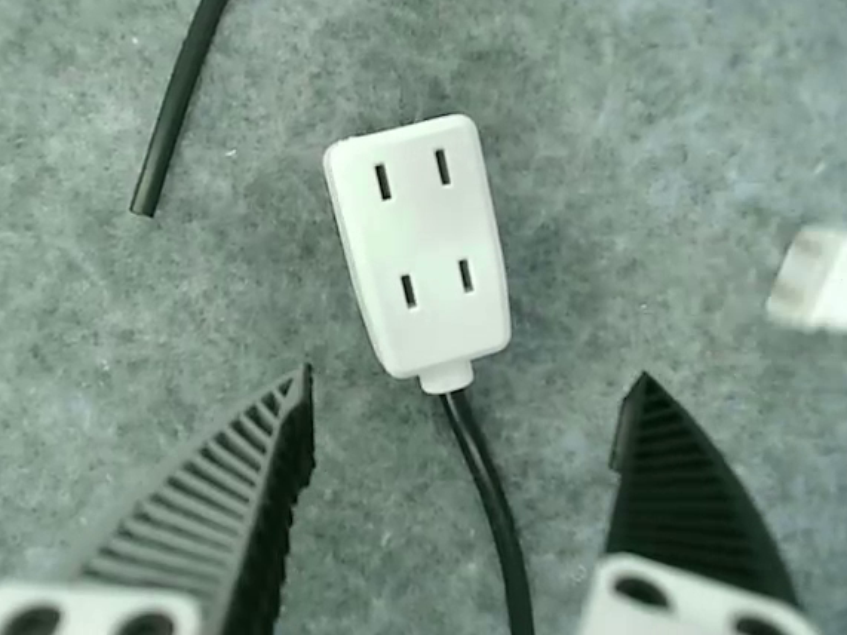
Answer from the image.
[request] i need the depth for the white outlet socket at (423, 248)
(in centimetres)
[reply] Approximately 13.0 centimetres
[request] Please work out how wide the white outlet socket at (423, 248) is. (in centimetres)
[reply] Approximately 3.1 centimetres
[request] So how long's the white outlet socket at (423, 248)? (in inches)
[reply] Approximately 2.2 inches
